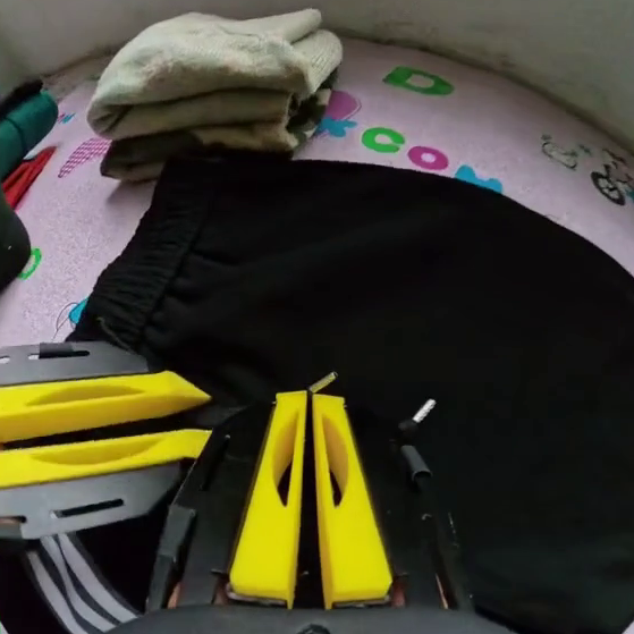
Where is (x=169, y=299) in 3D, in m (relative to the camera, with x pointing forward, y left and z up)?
(0.187, 0.091, 0.014)

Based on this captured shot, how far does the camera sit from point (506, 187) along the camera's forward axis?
25.1 centimetres

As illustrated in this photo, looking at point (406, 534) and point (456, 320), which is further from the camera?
point (456, 320)

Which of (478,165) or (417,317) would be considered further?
(478,165)

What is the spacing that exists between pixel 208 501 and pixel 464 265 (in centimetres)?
19.5

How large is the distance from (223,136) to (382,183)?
129 mm

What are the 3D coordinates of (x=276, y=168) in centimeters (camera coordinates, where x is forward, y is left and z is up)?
(23.5, 3.0, 11.5)

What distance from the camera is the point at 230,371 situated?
0.559ft

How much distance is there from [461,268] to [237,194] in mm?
162

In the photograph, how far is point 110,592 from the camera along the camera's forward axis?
0.358 feet

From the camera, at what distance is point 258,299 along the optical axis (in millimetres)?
179

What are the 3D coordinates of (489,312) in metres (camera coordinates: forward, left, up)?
(0.182, -0.106, 0.007)

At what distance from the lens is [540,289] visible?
7.38 inches

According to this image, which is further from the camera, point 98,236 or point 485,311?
point 98,236

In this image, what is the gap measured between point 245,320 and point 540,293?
19.1cm

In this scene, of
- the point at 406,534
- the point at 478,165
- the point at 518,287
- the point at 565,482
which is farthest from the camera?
the point at 478,165

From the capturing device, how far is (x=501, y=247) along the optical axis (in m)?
0.200

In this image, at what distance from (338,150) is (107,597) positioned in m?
0.373

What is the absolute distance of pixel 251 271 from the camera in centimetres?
18.6

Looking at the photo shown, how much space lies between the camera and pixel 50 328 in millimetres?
212

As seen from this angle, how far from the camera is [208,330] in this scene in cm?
17.3

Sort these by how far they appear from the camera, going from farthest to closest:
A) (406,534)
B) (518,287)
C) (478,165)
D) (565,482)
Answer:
(478,165) → (518,287) → (565,482) → (406,534)

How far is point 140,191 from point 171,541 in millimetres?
310
